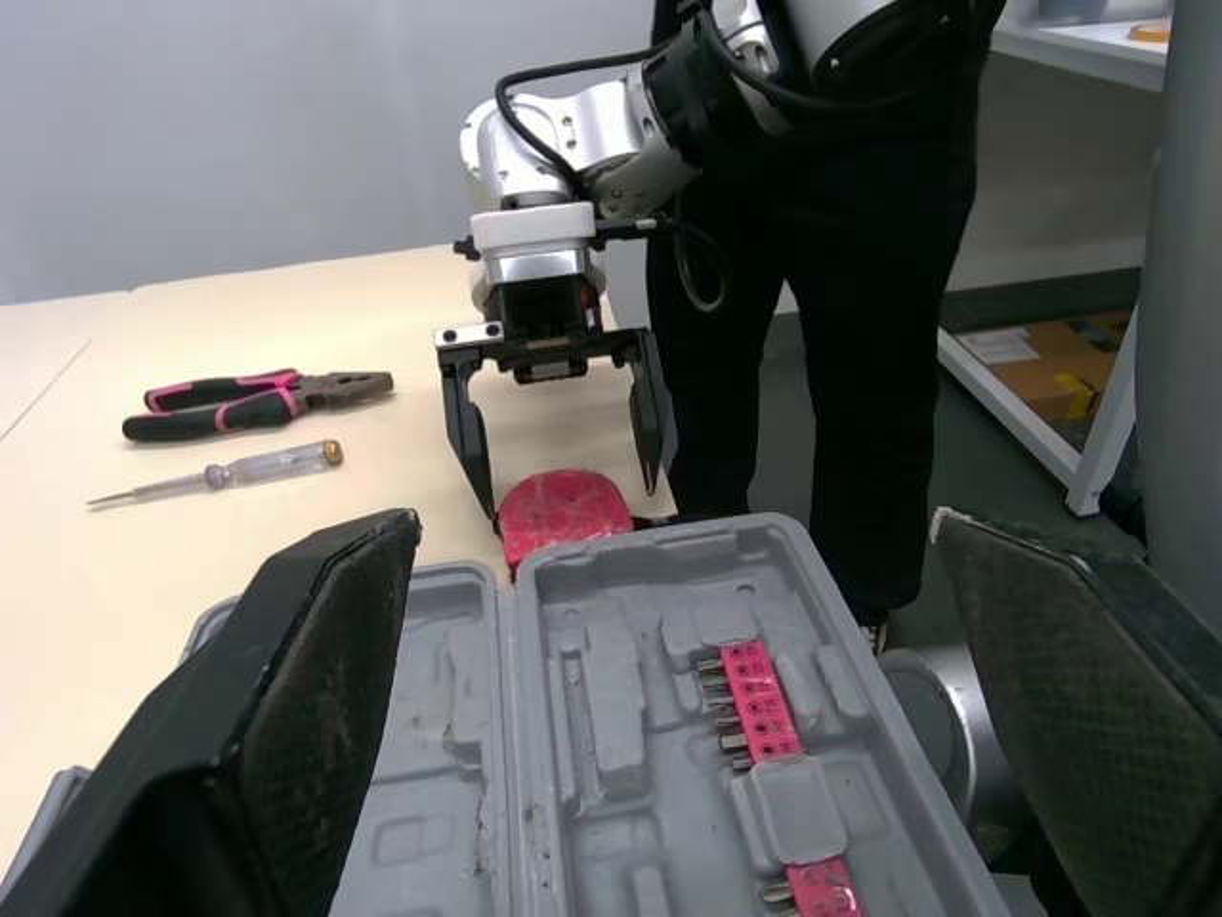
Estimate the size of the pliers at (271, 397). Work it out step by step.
True size ≈ 15.4 cm
Edge pixels: (125, 420), (391, 380)
Apparent size = √((391 - 125)² + (420 - 380)²) = 269 px
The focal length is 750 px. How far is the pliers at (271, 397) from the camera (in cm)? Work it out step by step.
Distance = focal length × true size / apparent size = 750 × 15.4 / 269 = 42.9 cm
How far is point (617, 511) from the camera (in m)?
0.334
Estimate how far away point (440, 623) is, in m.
0.298
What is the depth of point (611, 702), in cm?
25.3
